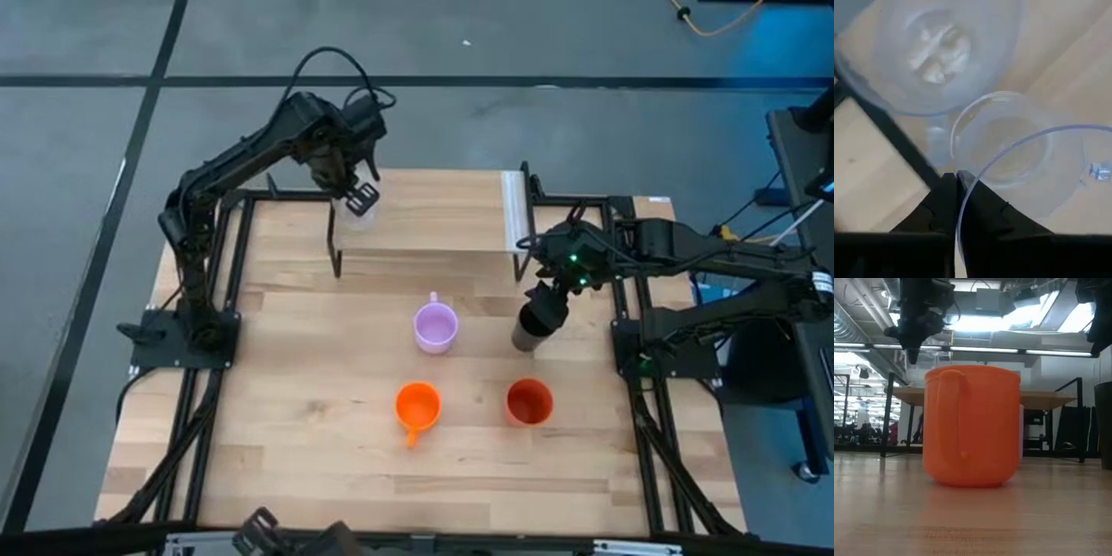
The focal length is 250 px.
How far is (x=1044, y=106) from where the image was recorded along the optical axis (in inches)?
7.00

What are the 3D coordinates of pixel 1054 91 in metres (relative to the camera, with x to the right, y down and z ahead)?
(0.053, -0.031, 0.176)

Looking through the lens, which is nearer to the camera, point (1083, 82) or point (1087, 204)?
point (1083, 82)

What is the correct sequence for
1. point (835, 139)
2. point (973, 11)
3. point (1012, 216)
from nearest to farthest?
1. point (1012, 216)
2. point (973, 11)
3. point (835, 139)

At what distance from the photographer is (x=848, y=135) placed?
1.055ft

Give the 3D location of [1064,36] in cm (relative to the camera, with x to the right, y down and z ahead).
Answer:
(5.7, -6.5, 17.0)

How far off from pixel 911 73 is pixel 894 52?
1.8 centimetres

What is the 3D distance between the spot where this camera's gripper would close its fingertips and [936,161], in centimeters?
7.6

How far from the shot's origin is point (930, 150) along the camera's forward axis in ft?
0.591

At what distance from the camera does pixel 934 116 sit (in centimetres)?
17.6

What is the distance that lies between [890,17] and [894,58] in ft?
0.086

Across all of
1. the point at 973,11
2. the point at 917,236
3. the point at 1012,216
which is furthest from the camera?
the point at 973,11

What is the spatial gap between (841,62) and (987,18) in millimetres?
101

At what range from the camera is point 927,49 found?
16.5cm

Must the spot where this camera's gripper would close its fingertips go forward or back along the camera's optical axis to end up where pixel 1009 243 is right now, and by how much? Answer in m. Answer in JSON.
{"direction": "back", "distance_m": 0.057}

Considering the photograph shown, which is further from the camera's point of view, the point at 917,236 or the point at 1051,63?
the point at 1051,63

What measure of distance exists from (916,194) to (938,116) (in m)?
0.198

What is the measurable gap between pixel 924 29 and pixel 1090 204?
30.7 centimetres

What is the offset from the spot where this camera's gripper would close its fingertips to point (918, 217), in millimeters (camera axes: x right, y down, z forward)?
(-7, 0, -46)

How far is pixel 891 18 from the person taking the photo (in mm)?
159

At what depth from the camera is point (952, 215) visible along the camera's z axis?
0.068m

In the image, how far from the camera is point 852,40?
6.30 inches

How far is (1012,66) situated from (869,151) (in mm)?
237

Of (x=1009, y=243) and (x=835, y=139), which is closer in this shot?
(x=1009, y=243)

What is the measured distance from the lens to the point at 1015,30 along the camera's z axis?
0.168m

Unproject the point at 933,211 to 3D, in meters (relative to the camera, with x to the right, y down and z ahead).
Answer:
(-0.011, 0.020, 0.068)

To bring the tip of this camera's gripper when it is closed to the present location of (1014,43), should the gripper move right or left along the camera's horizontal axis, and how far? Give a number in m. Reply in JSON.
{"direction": "right", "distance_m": 0.034}
